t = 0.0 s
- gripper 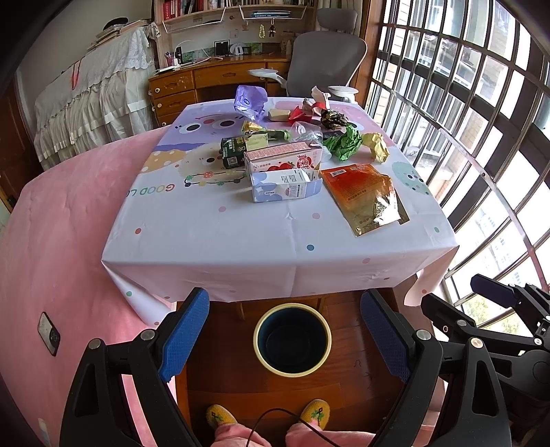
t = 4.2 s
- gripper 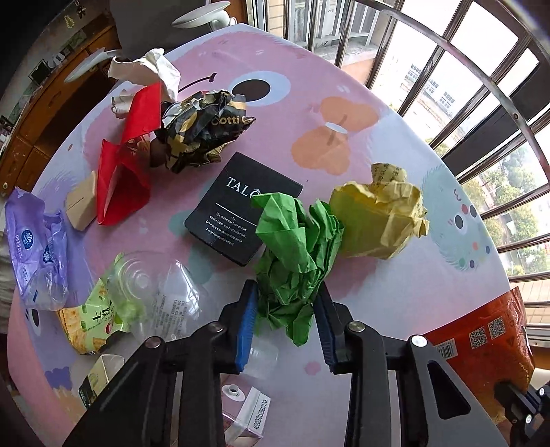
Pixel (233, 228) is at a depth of 14.3 cm.
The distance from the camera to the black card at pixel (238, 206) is 14.7 cm.
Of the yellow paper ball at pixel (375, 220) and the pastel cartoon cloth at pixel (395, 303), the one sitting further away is the pastel cartoon cloth.
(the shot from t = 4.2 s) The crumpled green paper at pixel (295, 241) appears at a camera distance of 9.5 cm.
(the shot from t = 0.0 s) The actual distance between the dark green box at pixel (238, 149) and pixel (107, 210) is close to 49.3 cm.
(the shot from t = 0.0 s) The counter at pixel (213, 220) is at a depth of 31.2 cm.
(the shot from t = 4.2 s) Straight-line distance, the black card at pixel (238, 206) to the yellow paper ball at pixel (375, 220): 9.2 cm.
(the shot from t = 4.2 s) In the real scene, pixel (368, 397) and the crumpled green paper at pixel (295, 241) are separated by 7.0 cm, point to point.
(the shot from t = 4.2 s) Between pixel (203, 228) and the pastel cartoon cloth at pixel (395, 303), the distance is 15.4 cm.
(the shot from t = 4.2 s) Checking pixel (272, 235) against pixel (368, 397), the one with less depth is pixel (368, 397).
